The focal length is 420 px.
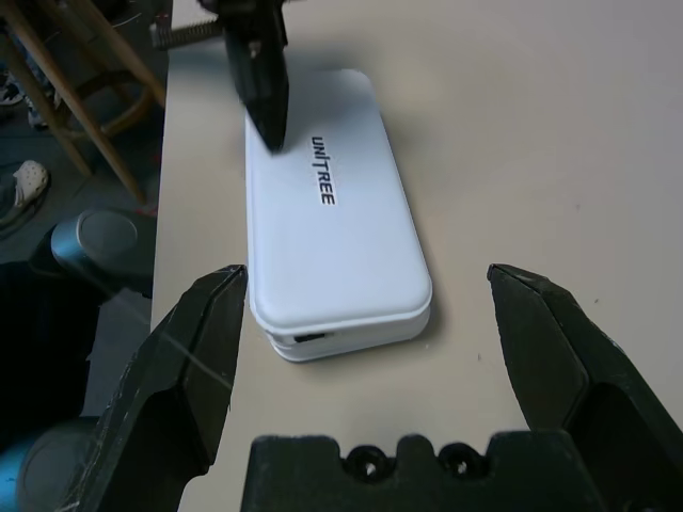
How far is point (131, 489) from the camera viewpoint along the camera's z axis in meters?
0.066

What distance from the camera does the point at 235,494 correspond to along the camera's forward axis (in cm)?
18.7

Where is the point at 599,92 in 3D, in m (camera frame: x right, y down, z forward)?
(0.180, -0.112, 0.284)

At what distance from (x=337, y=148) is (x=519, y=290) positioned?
177 mm

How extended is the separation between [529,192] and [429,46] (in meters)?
0.169

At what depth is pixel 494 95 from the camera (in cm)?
29.9

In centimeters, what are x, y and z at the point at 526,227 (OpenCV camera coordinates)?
(10.8, -1.6, 23.6)

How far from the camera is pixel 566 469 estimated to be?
5.7cm

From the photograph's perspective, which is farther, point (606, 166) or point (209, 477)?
point (606, 166)

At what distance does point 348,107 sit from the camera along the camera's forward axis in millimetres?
280

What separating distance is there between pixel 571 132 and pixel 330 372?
21.5 centimetres

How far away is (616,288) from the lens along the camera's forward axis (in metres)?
0.209

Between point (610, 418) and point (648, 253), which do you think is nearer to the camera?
point (610, 418)

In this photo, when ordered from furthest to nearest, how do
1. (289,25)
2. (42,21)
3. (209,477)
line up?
(42,21) > (289,25) > (209,477)

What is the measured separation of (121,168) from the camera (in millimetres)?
1242

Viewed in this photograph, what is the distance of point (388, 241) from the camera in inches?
8.66

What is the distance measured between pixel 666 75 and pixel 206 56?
1.193ft

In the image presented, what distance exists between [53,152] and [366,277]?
67.98 inches

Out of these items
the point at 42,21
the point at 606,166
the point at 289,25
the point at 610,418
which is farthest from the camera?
the point at 42,21

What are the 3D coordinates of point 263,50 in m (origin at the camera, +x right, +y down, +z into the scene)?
(-0.039, -0.111, 0.227)

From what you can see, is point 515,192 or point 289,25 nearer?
point 515,192

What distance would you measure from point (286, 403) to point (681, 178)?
0.823 ft

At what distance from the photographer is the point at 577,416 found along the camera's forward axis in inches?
3.08
